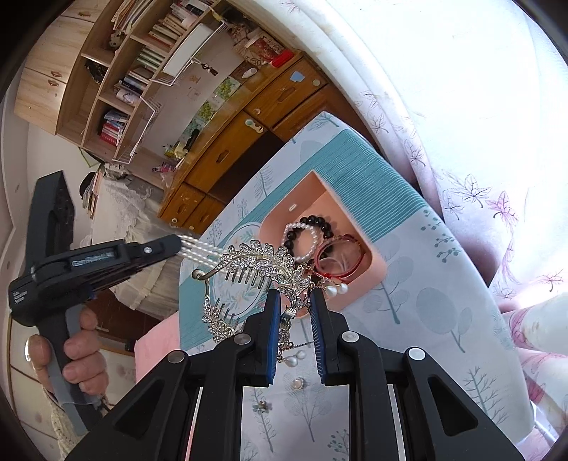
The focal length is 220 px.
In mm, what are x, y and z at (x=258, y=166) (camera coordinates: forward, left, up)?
(1053, 174, 394)

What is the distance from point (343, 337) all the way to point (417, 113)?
29.9cm

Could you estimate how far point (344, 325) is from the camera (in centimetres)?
9.1

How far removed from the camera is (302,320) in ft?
0.95

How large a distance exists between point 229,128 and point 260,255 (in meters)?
0.90

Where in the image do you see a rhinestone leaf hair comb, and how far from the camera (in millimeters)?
(255, 259), 149 millimeters

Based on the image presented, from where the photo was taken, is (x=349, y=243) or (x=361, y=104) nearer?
(x=349, y=243)

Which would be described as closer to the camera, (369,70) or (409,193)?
(409,193)

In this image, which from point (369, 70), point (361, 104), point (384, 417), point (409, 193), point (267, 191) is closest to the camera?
point (384, 417)

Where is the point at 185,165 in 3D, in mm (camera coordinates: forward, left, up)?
(1071, 614, 450)

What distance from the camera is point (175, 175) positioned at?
3.919ft

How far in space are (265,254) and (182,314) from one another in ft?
1.89

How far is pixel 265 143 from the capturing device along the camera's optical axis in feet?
3.10

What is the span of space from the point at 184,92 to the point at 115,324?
10.202ft

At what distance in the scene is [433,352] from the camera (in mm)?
164

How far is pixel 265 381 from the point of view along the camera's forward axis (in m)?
0.07

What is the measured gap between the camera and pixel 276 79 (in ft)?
2.24

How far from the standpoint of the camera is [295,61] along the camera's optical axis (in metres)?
0.62

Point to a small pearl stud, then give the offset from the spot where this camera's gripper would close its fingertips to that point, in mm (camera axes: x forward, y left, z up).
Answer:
[297, 383], offset (124, -4, -154)
